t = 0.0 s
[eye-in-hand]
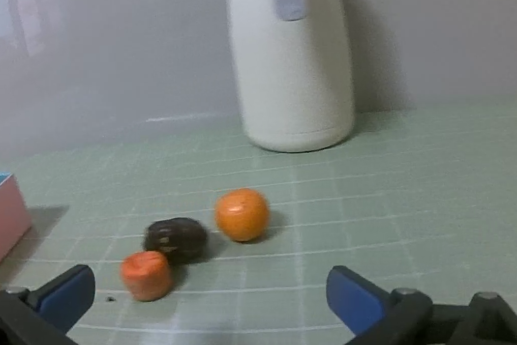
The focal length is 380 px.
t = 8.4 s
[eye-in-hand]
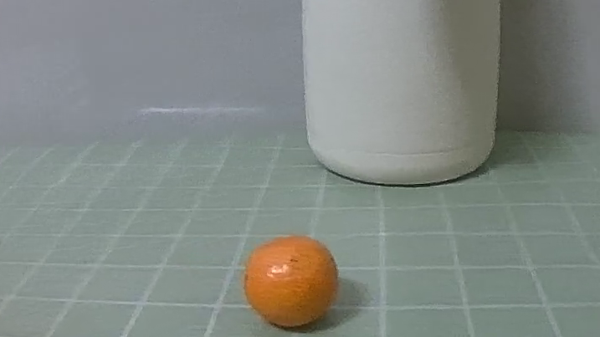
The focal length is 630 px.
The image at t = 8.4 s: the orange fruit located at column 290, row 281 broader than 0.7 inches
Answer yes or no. yes
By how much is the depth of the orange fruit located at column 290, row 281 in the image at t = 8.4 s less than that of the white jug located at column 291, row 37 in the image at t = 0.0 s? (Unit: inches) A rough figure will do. 4 inches
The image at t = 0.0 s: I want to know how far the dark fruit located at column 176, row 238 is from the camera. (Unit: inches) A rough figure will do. 9 inches
